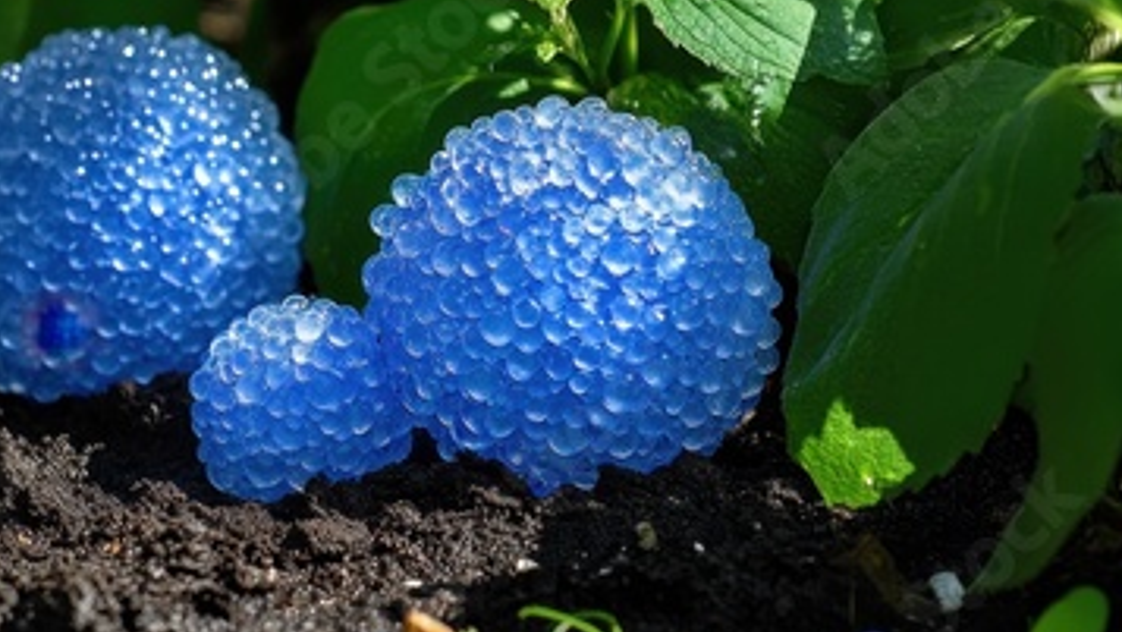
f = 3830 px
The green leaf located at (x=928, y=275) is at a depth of 63 centimetres.
